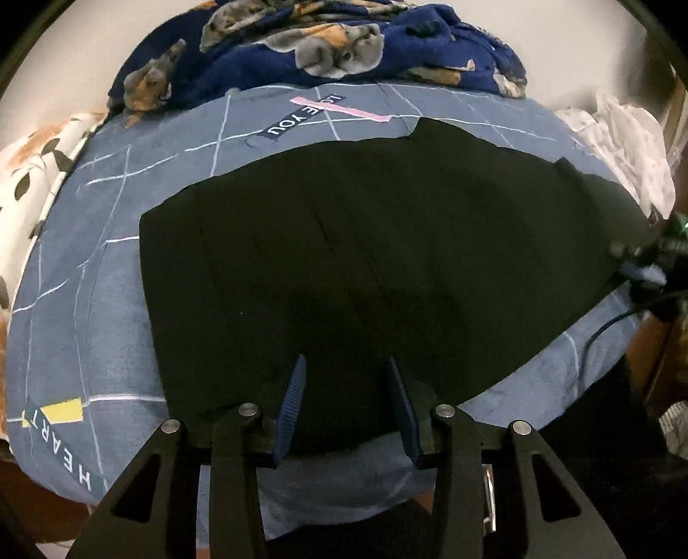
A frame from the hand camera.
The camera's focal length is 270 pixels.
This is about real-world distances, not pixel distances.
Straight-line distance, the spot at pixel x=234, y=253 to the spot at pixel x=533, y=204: 26.1 centimeters.
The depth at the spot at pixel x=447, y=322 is 13.2 centimeters.
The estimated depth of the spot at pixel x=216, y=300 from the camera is 11.9 centimeters.
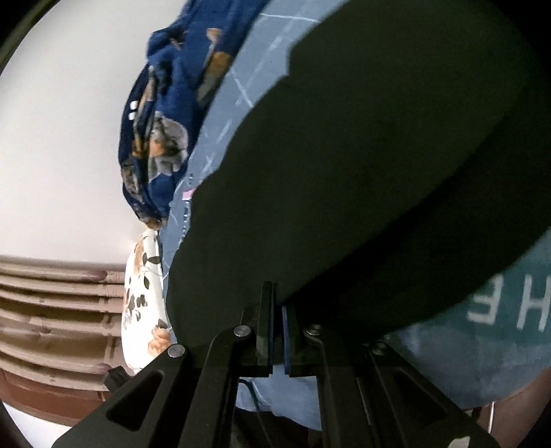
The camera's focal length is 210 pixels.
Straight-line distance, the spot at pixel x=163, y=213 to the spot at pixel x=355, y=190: 53.1 centimeters.
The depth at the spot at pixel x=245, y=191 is 17.6 centimeters.
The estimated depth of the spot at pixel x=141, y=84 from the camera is 30.9 centimeters.
